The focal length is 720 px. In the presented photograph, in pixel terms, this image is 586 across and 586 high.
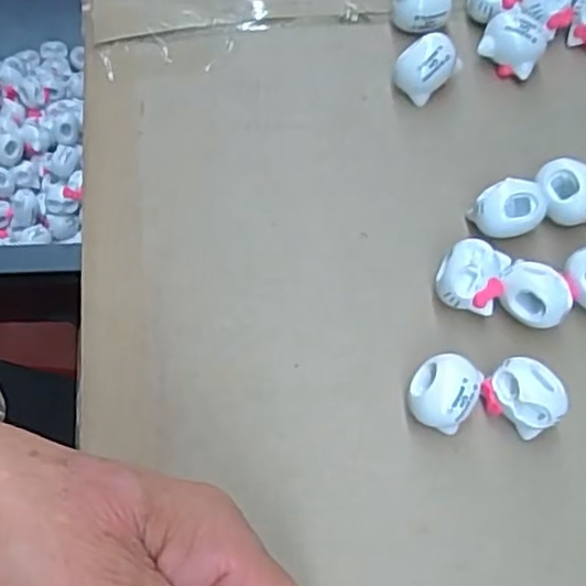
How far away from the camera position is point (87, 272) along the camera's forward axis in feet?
0.955

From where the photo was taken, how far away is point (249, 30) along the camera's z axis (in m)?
0.344

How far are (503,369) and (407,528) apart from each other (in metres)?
0.064

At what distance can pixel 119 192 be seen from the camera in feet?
0.994

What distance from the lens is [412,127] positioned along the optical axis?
0.326 metres

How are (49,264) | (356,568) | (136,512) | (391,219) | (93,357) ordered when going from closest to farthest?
(136,512) < (356,568) < (93,357) < (391,219) < (49,264)

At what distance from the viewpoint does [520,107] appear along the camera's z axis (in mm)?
337

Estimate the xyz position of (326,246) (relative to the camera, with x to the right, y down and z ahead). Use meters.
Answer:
(0.011, -0.018, 0.293)

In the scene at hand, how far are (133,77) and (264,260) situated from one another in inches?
4.57

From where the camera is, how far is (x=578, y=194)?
291 mm

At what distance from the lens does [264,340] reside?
0.276 meters

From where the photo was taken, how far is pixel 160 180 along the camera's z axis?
0.305 metres

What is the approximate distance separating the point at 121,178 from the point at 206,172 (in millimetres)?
36

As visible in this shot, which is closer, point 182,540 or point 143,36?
point 182,540

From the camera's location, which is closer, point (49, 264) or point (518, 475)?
point (518, 475)

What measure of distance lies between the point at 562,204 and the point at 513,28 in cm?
8.5

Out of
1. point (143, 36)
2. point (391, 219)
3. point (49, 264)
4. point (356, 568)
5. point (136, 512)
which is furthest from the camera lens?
point (49, 264)

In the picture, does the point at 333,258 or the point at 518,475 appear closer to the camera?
the point at 518,475

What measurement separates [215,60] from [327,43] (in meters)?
0.051

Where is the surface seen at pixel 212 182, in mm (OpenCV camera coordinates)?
(-36, -46, 305)

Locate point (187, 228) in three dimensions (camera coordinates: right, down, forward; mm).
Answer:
(-45, -26, 295)

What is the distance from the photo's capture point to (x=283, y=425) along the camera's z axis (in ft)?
0.859

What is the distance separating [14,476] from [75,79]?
1.684 feet
